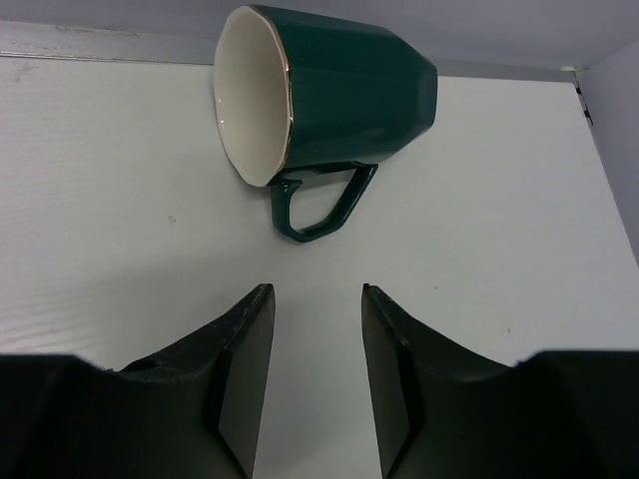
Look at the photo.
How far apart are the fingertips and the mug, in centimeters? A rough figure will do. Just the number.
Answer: 9
